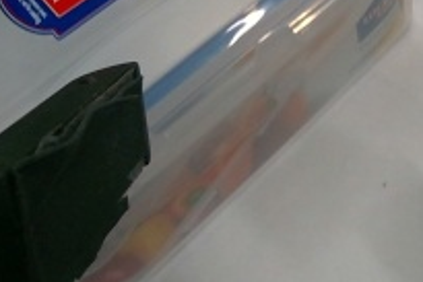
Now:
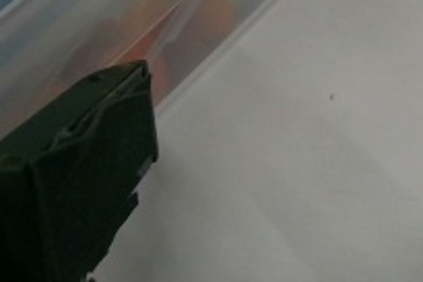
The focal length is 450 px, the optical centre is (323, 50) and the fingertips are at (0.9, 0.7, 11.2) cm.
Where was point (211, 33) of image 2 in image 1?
[288, 128]
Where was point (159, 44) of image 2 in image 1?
[251, 137]
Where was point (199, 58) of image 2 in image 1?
[272, 147]
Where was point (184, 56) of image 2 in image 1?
[266, 146]
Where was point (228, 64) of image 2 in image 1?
[296, 152]
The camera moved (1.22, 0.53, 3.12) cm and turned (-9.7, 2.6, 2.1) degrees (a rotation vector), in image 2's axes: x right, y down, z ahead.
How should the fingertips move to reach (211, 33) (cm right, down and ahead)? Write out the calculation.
Match in image 1: (288, 128)
Lens distortion: small
Corrected for the turn = (288, 128) rotated by (9.7, -2.6, -2.1) degrees = (269, 53)
Disparity in x = 269 - 211 = 58 px
Pixels from centre = 269 - 323 = -54 px
Depth = (focal length * move right - pixels from centre * move ahead) / disparity = (450 * 1.22 - (-54) * 3.12) / 58 = (549 - (-168.48)) / 58 = 717.48 / 58 = 12.4 cm
Right of the camera = (x - centre x) * depth / focal length = (211 - 323) * 12.4 / 450 = -3.1 cm
Down from the camera = (y - centre y) * depth / focal length = (33 - 50) * 12.4 / 450 = -0.5 cm
Offset = (right, down, depth) - fingertips = (-3.1, -0.5, 12.4) - (0.9, 0.7, 11.2) = (-4.0, -1.2, 1.2) cm
Would closing now pinch that exact spot? maybe
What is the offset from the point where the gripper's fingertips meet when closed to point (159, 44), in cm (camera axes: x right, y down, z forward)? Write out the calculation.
Match in image 1: (251, 137)
Lens distortion: small
Corrected for the turn = (251, 137) rotated by (9.7, -2.6, -2.1) degrees = (233, 63)
Disparity in x = 233 - 159 = 74 px
Pixels from centre = 233 - 323 = -90 px
Depth = (focal length * move right - pixels from centre * move ahead) / disparity = (450 * 1.22 - (-90) * 3.12) / 74 = (549 - (-280.8)) / 74 = 829.8 / 74 = 11.2 cm
Right of the camera = (x - centre x) * depth / focal length = (159 - 323) * 11.2 / 450 = -4.1 cm
Down from the camera = (y - centre y) * depth / focal length = (44 - 50) * 11.2 / 450 = -0.1 cm
Offset = (right, down, depth) - fingertips = (-4.1, -0.1, 11.2) - (0.9, 0.7, 11.2) = (-5.0, -0.8, 0.0) cm
Would closing now pinch that exact spot? maybe
